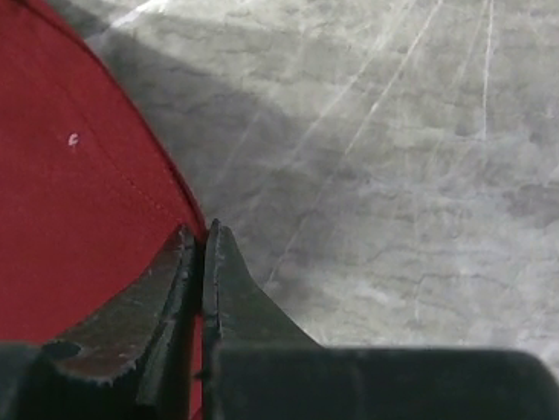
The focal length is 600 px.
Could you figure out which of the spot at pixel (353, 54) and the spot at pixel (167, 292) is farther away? My answer is the spot at pixel (353, 54).
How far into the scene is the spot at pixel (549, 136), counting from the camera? Roughly 17.7 cm.
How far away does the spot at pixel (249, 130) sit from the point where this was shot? 19.7 cm.
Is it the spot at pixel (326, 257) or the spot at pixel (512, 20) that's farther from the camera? The spot at pixel (326, 257) is the farther one.
